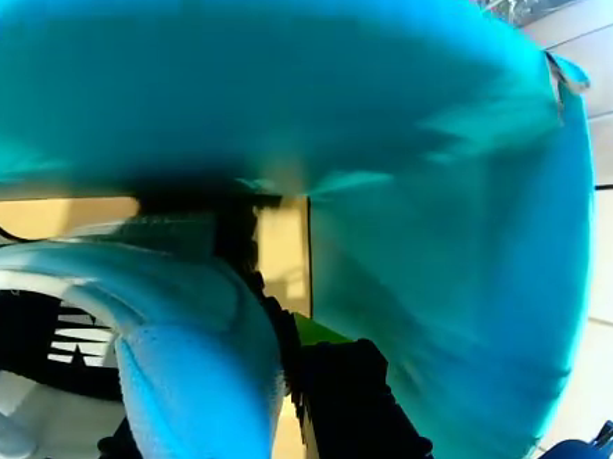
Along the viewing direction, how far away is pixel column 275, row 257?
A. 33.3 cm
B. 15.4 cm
B. 15.4 cm

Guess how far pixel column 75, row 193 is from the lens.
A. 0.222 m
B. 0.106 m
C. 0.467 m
B. 0.106 m

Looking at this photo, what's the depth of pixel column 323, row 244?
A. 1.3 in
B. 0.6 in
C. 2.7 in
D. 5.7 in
D. 5.7 in

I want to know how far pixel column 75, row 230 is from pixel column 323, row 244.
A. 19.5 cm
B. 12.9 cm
B. 12.9 cm

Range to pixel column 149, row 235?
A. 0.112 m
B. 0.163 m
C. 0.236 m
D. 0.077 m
A. 0.112 m

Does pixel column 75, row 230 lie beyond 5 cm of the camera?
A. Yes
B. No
A. Yes

